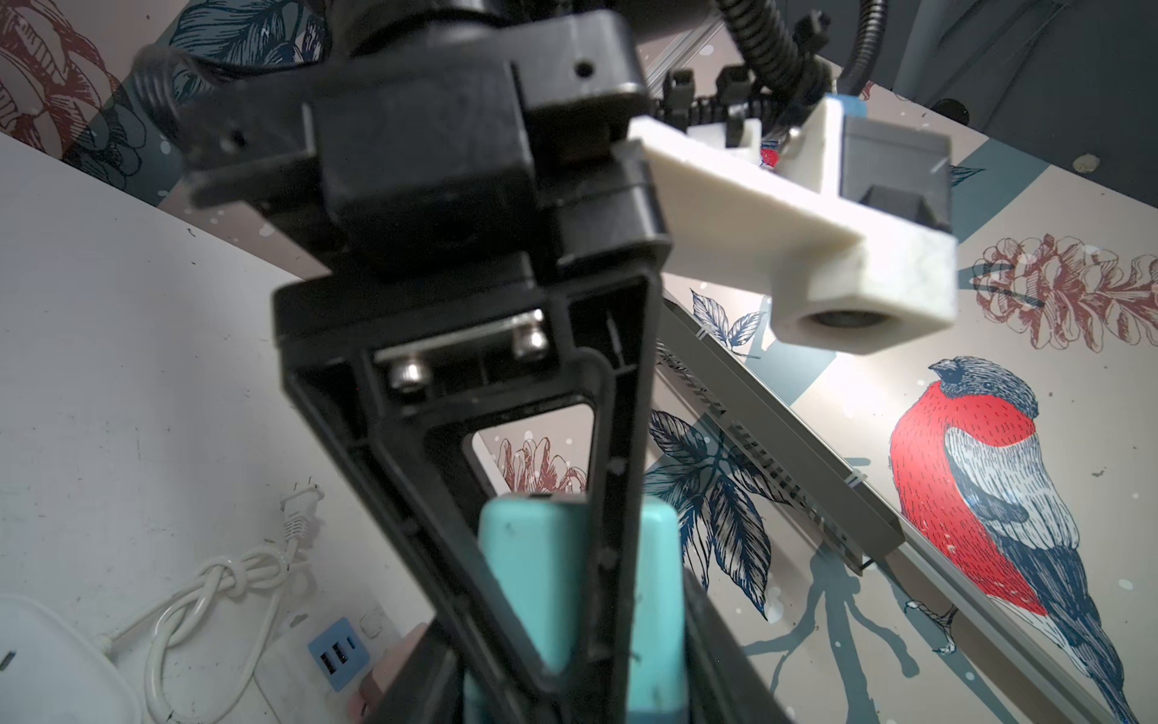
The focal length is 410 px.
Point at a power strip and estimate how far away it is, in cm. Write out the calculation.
Position in the image: (335, 637)
Opposite edges: (279, 630), (361, 680)
Size in the image = sqrt((361 - 279)**2 + (680 - 630)**2) = 96 px
Actual size ~ 6.1 cm
Depth = focal length * actual size / size in the image = 410 * 6.1 / 96 = 26.1 cm
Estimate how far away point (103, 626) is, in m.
0.218
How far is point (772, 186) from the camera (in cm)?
8.8
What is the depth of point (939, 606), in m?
0.507
